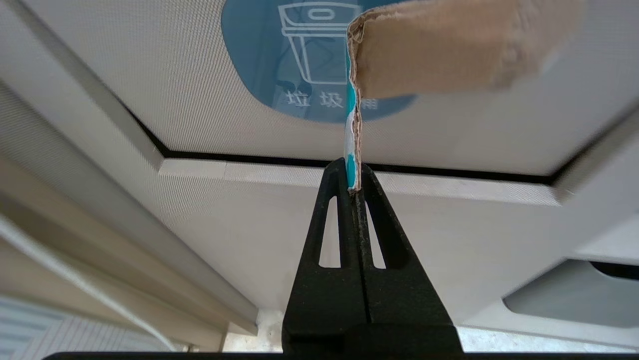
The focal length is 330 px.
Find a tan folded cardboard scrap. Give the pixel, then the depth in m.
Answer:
[449,47], 0.125 m

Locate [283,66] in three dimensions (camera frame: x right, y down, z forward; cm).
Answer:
(-1.8, -5.7, 15.6)

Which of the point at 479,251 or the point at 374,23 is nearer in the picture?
the point at 374,23

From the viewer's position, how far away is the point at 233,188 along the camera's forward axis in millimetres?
249

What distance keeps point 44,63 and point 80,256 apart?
19.6 centimetres

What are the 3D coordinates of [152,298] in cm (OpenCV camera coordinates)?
(-21.7, 14.9, 41.7)

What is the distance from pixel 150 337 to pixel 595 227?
1.837 feet

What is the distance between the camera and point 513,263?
319mm

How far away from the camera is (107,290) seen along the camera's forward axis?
0.333 metres

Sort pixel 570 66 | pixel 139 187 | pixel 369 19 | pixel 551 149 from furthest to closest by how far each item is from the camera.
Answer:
pixel 139 187, pixel 551 149, pixel 570 66, pixel 369 19

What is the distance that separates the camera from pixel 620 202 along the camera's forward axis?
216 mm

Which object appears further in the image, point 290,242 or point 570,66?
point 290,242

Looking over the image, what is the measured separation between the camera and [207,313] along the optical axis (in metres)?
0.515

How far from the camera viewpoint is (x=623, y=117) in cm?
16.6

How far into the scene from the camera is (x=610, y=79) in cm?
14.9

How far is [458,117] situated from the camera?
0.598 feet

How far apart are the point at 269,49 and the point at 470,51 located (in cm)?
8.6

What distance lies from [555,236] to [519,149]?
0.379 feet
